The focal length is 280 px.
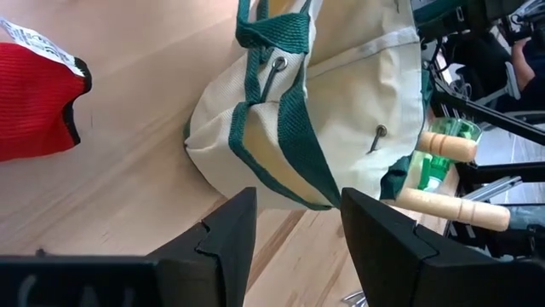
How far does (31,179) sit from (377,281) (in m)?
0.208

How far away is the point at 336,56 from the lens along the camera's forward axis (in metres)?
0.273

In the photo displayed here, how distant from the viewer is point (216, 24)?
27.6cm

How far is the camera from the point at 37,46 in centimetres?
13.5

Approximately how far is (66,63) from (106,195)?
0.312ft

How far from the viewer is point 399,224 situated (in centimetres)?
7.2

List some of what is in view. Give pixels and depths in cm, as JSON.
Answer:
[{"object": "gardening bag", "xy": [341, 111], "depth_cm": 26.7}]

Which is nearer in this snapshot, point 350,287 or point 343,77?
point 343,77

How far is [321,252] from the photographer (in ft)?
1.094

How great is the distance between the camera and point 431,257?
5.7 centimetres

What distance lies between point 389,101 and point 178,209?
0.657ft

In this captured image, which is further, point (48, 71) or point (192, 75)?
point (192, 75)

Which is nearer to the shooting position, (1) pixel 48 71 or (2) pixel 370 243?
(2) pixel 370 243

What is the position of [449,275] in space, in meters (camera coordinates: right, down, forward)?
(0.032, 0.022, 0.049)

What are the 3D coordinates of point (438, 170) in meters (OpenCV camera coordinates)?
(0.309, 0.027, 0.517)

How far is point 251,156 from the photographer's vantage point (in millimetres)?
158

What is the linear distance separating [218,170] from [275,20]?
0.367 feet

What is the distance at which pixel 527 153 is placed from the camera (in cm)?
60.2
